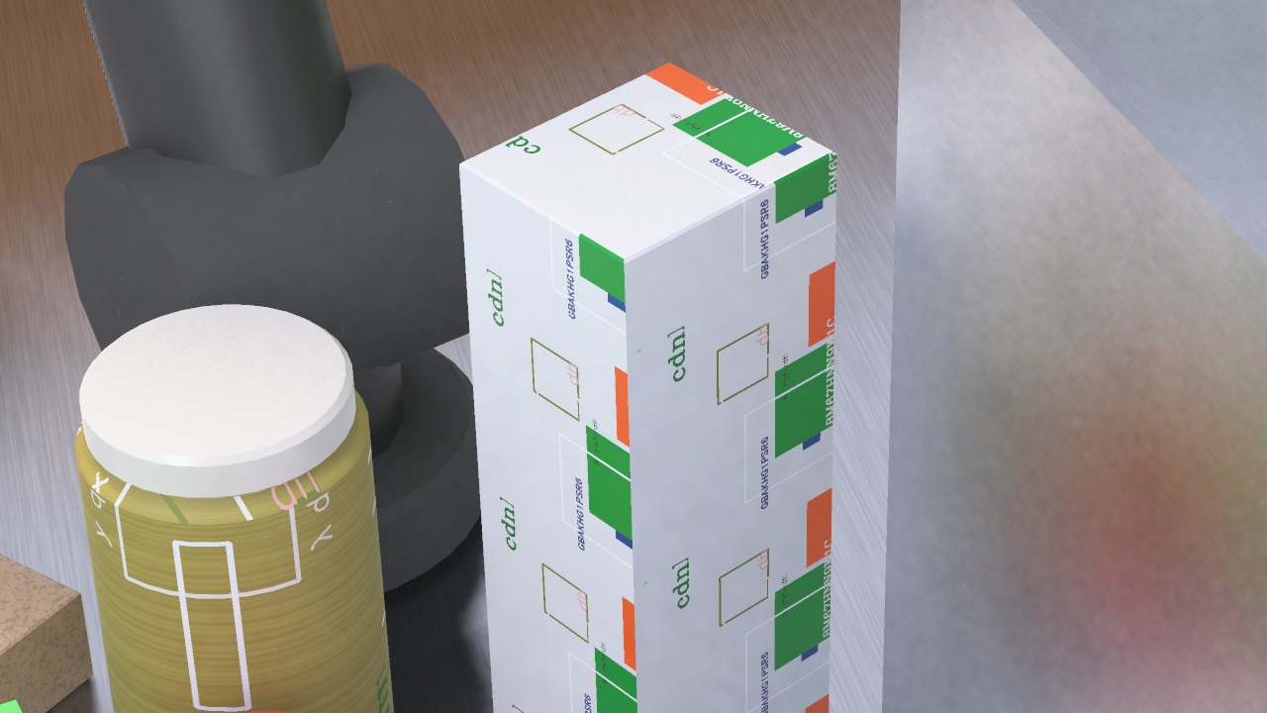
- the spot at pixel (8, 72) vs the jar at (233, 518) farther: The spot at pixel (8, 72).
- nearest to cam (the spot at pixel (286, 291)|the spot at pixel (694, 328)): The spot at pixel (694, 328).
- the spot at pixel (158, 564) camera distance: 0.962 m.
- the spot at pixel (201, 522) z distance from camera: 0.949 m.
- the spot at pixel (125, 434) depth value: 0.951 m.
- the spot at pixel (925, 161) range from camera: 0.782 m.
